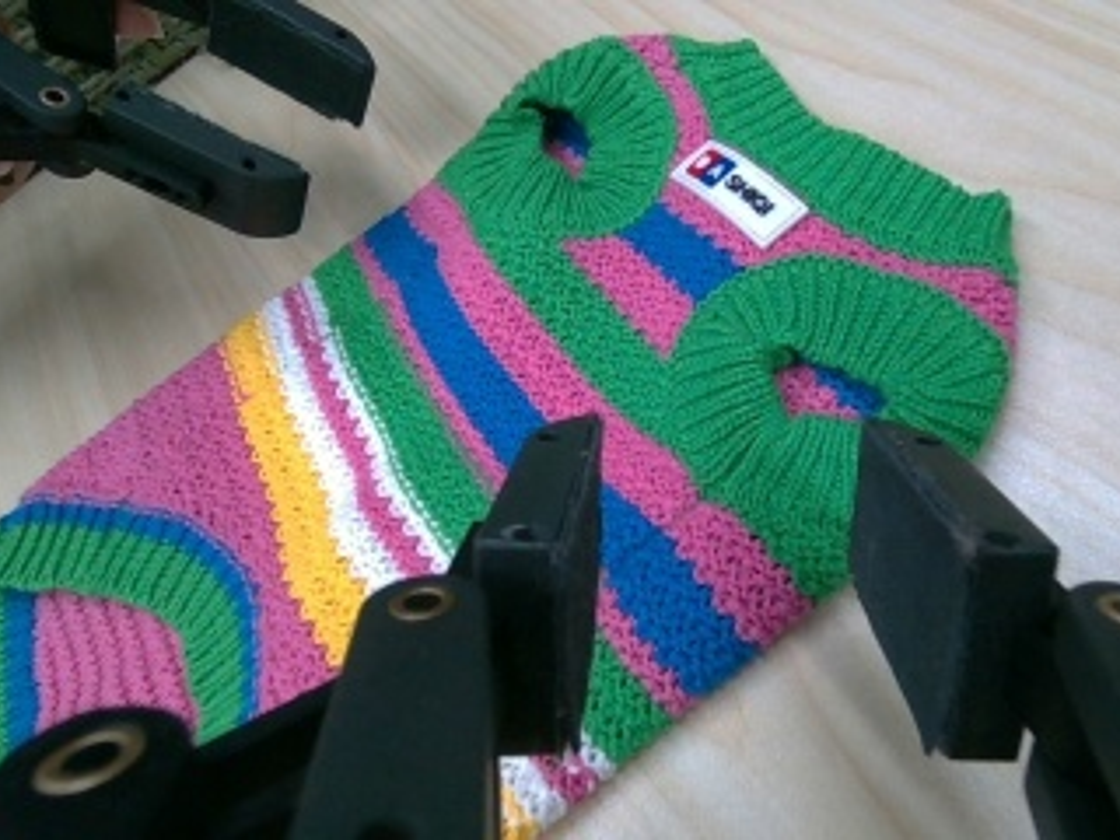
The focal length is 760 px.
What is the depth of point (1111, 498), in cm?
13.6
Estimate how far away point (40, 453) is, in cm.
23.2
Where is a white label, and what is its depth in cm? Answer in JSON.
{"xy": [712, 173], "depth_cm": 18.3}
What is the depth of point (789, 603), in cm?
13.7
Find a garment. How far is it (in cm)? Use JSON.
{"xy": [558, 292], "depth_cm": 18.2}
